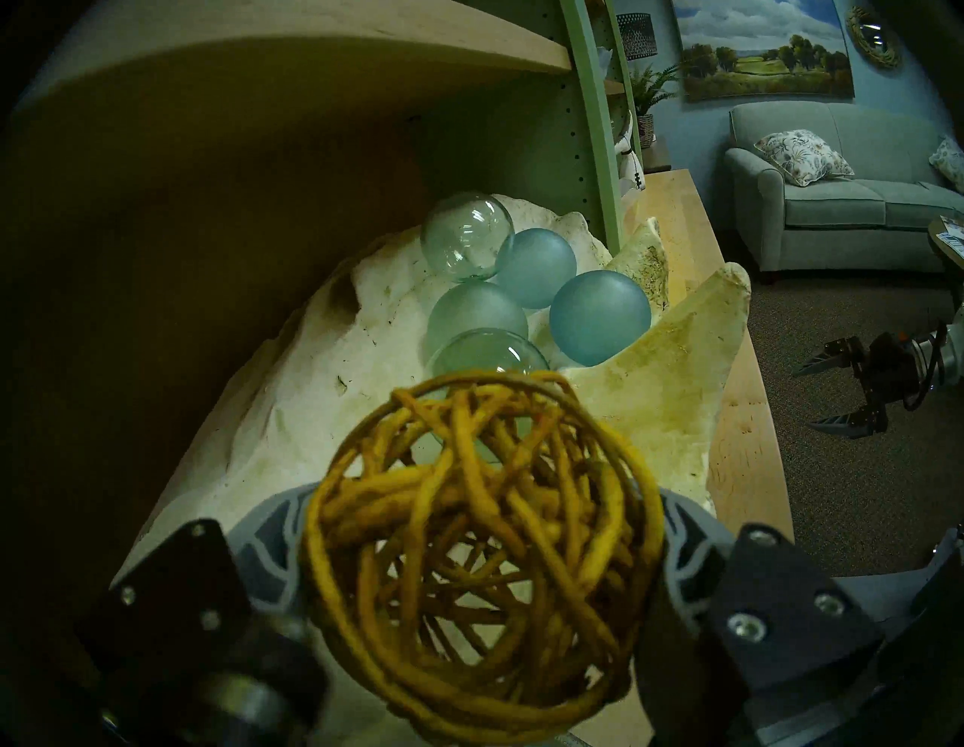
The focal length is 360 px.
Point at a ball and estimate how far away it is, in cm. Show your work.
Position in the image: (600, 312)
Edges: (556, 343), (638, 286)
Size in the image = sqrt((638 - 556)^2 + (343 - 286)^2) = 100 px
Physical size ≈ 8.3 cm
Depth = focal length * physical size / size in the image = 360 * 8.3 / 100 = 29.9 cm
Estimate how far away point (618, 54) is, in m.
0.97
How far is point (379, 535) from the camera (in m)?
0.08
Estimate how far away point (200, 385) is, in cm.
30.3
